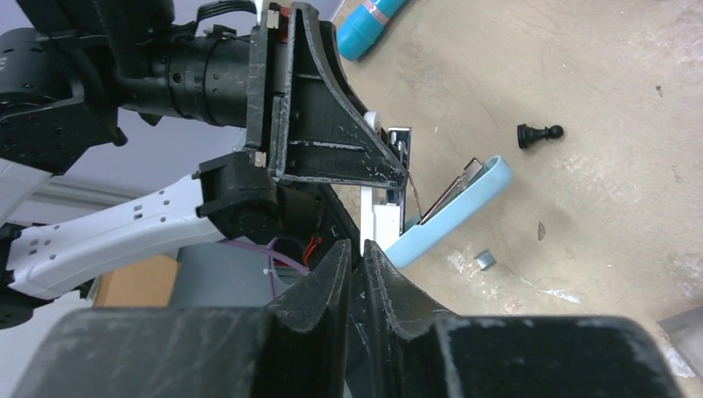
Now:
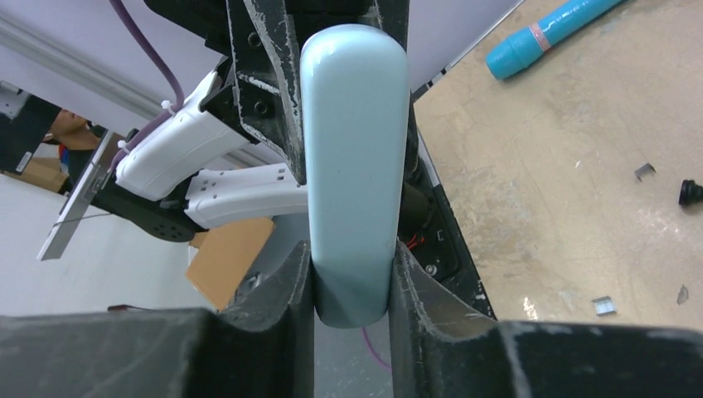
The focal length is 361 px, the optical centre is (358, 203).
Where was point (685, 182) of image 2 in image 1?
[519, 127]
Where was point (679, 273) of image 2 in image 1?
[534, 211]
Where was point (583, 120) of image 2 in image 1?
[431, 85]
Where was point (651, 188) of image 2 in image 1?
[497, 138]
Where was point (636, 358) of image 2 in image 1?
on the gripper
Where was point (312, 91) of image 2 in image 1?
moved
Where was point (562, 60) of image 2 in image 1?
[402, 29]
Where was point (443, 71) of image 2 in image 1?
hidden
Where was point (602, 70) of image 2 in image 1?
[436, 34]
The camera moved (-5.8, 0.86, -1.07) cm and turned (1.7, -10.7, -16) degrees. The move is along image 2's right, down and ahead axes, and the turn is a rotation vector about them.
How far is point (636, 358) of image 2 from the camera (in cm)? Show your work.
In image 1: it moves with the camera, so can't triangulate
Depth by eye ≈ 3.4 cm
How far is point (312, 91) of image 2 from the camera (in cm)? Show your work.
In image 1: it moved, so can't triangulate
Depth by eye ≈ 8.9 cm
